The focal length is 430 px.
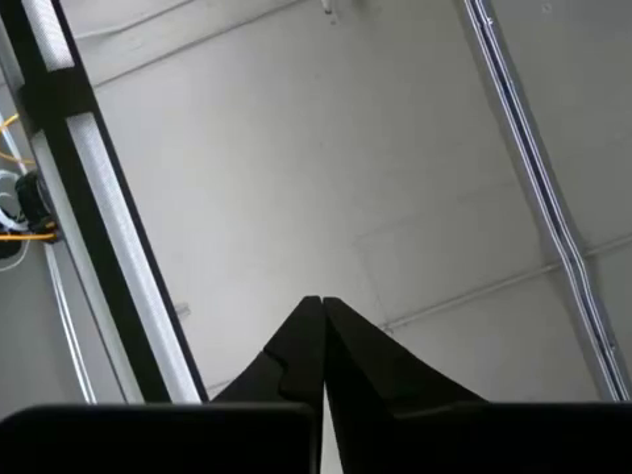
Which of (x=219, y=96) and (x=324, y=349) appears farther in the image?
(x=219, y=96)

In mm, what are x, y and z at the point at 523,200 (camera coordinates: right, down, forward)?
(286, -50, 612)

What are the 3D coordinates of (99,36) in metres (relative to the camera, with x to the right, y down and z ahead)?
(-0.294, -0.272, 0.557)

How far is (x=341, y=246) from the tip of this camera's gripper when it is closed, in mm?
493

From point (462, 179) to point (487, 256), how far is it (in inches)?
4.44

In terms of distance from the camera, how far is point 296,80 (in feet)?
1.91

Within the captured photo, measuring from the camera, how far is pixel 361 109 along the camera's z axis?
590 mm

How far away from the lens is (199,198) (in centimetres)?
58.5

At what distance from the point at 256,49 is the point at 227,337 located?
0.40m

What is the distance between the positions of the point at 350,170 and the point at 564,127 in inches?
11.54

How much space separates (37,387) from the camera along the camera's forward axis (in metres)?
0.56

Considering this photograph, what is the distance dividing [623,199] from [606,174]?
4.2cm

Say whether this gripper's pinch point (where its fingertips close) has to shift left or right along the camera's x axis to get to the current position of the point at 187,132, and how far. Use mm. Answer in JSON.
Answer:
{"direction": "left", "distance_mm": 180}

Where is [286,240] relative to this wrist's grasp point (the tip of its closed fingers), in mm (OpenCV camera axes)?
(-45, -14, 487)

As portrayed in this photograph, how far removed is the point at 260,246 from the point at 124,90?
0.28 m

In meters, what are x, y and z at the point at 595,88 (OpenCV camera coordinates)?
(0.373, -0.198, 0.597)

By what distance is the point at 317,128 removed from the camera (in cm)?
58.8

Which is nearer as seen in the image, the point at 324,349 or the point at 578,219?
the point at 324,349

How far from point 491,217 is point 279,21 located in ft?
1.30

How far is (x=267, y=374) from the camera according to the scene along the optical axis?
65 millimetres

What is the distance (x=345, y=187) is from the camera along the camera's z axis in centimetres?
59.7

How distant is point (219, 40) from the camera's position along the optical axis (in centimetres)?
56.9

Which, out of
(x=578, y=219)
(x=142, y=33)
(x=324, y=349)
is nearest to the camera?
(x=324, y=349)

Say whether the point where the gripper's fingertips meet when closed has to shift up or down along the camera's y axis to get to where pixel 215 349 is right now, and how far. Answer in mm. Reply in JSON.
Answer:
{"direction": "down", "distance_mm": 140}

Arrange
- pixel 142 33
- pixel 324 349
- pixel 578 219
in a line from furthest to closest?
1. pixel 578 219
2. pixel 142 33
3. pixel 324 349

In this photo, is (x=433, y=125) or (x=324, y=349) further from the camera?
(x=433, y=125)

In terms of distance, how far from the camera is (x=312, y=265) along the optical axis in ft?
1.97
